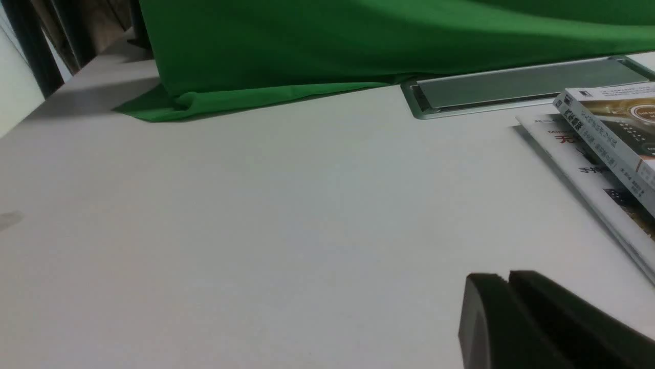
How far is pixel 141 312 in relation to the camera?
33.5 cm

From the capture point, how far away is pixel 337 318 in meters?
0.30

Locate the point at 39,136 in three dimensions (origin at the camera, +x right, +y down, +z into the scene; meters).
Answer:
(-0.402, -0.075, 0.642)

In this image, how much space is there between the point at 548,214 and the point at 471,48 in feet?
0.98

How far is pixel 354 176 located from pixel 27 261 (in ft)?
0.98

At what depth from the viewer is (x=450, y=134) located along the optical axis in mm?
475

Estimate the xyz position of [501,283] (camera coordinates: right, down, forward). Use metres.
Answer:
(0.040, 0.022, 0.108)

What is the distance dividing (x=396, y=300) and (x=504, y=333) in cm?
22.2

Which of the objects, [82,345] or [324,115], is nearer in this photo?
[82,345]

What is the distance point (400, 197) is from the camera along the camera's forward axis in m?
0.40

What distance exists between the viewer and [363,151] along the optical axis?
475 millimetres

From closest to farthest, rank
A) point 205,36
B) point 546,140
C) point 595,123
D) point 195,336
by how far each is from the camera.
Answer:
point 195,336 < point 595,123 < point 546,140 < point 205,36

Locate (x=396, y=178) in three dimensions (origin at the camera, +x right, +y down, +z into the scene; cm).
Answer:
(6.2, -1.1, 42.6)

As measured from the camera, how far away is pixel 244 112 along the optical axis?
0.60m

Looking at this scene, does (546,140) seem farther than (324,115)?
No

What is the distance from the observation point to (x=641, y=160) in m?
0.34

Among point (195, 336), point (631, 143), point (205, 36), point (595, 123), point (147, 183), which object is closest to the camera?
point (195, 336)

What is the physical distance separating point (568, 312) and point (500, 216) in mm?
280

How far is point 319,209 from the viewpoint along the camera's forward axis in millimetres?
404

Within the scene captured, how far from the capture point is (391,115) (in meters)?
0.53

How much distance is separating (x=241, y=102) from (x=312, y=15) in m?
0.14

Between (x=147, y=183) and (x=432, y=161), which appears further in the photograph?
(x=147, y=183)

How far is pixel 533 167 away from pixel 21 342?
1.395 feet
